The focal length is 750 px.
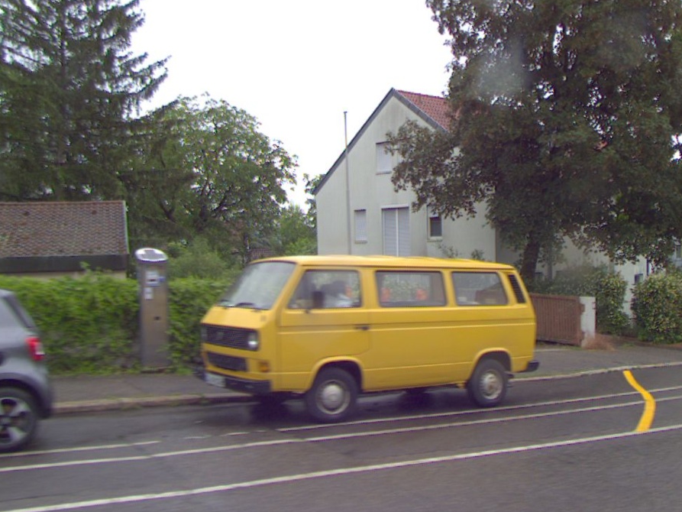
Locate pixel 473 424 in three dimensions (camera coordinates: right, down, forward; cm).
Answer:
(173, 210, 967)

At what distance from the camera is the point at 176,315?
11.7 meters

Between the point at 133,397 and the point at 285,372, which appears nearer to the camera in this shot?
the point at 285,372

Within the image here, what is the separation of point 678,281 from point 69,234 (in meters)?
17.1

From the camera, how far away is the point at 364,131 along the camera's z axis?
33.0 meters

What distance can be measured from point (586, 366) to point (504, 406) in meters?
5.13

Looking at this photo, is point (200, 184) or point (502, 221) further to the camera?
point (200, 184)

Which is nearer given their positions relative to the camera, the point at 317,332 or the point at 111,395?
the point at 317,332

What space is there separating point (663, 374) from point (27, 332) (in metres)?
10.6

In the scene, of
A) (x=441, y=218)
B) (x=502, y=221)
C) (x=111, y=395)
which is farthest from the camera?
(x=441, y=218)

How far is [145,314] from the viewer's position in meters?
11.3

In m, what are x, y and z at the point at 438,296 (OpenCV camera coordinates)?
(1.36, 0.53, 10.36)

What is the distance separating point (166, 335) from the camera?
11.6 meters

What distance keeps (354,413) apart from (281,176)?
160 ft

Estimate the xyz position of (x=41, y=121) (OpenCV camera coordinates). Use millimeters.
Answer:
(-13650, -5876, 34686)

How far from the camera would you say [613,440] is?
7456 millimetres

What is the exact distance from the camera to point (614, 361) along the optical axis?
14.7 metres

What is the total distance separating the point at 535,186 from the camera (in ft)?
87.2

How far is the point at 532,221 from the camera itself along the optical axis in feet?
72.7

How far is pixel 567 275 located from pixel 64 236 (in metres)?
14.5

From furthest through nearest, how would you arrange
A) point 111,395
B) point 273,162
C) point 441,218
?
1. point 273,162
2. point 441,218
3. point 111,395

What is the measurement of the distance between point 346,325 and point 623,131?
14027 millimetres

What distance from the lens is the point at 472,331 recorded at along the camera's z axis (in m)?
9.78
